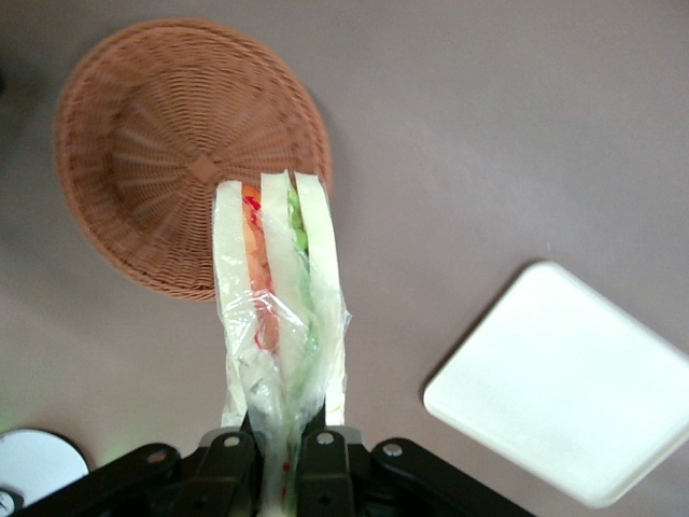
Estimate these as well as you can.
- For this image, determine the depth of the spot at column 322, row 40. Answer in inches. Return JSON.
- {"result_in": 18}
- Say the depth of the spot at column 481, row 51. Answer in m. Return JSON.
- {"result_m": 0.46}
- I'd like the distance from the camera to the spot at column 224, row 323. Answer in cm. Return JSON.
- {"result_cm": 14}
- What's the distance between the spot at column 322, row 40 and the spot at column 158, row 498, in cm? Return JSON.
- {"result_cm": 46}
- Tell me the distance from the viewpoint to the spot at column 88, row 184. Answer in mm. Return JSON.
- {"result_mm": 463}
